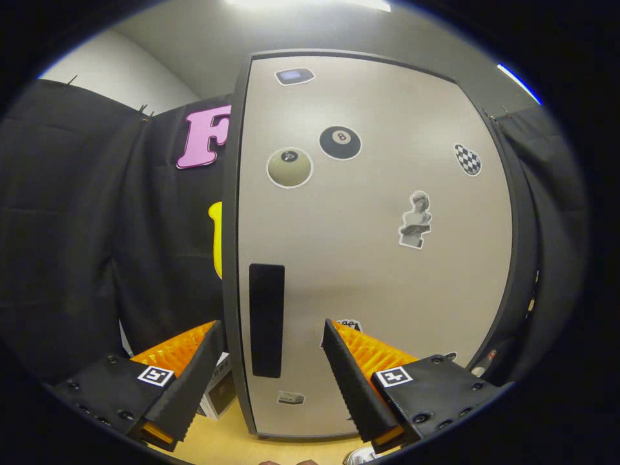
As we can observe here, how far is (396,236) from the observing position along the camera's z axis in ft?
0.66

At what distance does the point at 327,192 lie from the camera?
20.2 cm

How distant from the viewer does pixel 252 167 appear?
20.5cm

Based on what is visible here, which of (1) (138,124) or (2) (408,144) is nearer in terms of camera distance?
(2) (408,144)

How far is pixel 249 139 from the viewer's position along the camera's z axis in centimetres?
20.7

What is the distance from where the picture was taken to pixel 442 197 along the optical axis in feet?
0.67

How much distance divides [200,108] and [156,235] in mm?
670

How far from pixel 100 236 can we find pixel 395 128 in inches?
39.12

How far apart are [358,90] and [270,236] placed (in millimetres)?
241

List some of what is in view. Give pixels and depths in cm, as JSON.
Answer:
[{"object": "bust statue", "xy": [415, 220], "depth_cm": 20.2}, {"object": "eight ball", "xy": [340, 143], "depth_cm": 20.5}, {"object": "pale ball", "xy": [289, 167], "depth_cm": 20.4}]

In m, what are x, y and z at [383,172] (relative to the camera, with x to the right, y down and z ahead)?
(0.078, -0.071, 0.204)

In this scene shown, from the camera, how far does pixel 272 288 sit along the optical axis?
198mm

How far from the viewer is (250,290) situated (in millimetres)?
198

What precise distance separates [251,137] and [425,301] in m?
0.28

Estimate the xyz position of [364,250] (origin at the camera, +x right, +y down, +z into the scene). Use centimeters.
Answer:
(5.3, 2.0, 20.0)

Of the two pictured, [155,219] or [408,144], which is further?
[155,219]

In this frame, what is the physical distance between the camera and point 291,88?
0.691 ft
